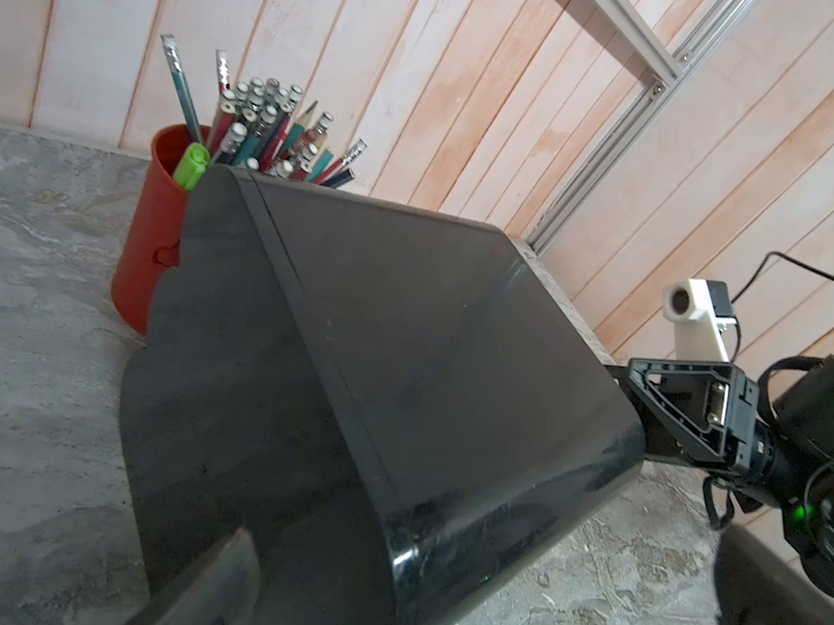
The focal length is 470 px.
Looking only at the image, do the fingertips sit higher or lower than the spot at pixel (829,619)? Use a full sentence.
The fingertips are higher in the image.
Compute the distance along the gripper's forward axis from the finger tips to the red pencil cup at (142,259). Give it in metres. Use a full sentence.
Projected onto the approach axis, the distance from the fingertips to the red pencil cup at (142,259) comes to 0.21 m.
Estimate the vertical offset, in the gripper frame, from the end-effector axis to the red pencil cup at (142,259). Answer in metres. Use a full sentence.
For the arm to point straight at the red pencil cup at (142,259), its up/down shift in the end effector's frame is 0.03 m down.
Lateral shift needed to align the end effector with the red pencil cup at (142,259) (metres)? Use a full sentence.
The left/right gap between the gripper fingers and the red pencil cup at (142,259) measures 0.21 m to the left.
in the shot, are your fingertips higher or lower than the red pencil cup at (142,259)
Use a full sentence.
In the shot, the fingertips appear lower than the red pencil cup at (142,259).
